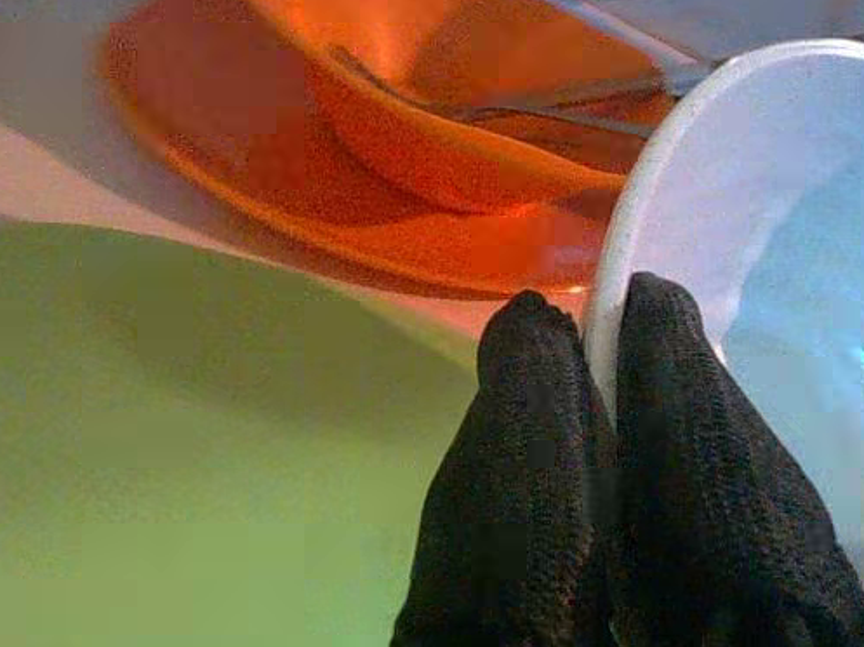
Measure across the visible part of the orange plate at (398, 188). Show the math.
Real size ≈ 19.4 cm
Edges: (111, 29), (574, 287)
Size in pixels = √((574 − 111)² + (287 − 29)²) = 530 px
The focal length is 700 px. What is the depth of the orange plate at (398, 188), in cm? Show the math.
Distance from the camera = focal length × real size ÷ size in pixels = 700 × 19.4 ÷ 530 = 25.6 cm
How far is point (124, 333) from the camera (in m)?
0.18
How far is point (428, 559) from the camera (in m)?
0.06
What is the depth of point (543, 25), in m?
0.35
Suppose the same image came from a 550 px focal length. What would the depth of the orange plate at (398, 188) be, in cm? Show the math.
Distance from the camera = focal length × real size ÷ size in pixels = 550 × 19.4 ÷ 530 = 20.1 cm
